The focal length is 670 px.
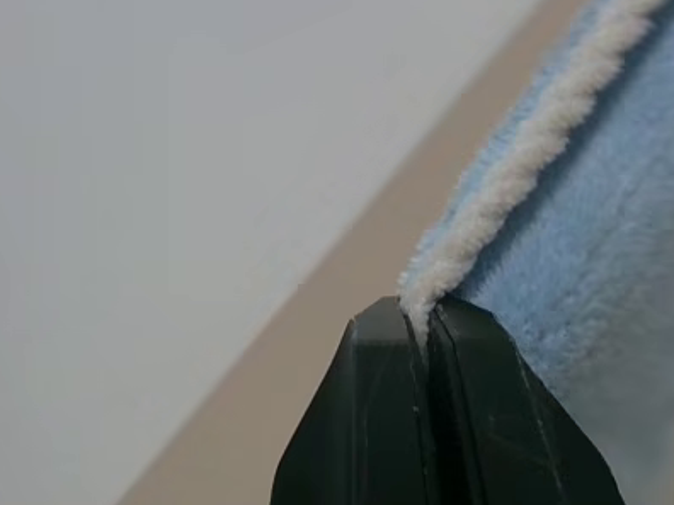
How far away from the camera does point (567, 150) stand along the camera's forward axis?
0.089 metres

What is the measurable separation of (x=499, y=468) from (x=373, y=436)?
1.2cm

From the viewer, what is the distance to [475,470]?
0.063 m

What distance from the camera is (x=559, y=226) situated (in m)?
0.091

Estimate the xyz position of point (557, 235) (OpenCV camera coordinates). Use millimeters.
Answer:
(30, -2, 91)

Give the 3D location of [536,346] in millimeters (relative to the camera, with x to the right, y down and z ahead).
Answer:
(28, 13, 92)

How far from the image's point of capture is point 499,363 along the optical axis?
74 mm

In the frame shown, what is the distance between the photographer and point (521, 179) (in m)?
0.087

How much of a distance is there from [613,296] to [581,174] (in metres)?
0.019

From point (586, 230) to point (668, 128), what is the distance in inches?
0.76

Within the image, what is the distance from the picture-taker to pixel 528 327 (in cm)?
9.1

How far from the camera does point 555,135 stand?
0.088 m

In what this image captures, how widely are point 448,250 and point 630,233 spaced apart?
0.028m

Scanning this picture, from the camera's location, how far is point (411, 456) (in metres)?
0.064

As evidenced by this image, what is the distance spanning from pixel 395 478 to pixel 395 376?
0.013 m

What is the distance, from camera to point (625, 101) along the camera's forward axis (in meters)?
0.091

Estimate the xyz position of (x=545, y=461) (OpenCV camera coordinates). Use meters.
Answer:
(0.020, 0.020, 0.063)

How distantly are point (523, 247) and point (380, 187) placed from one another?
58.2 cm
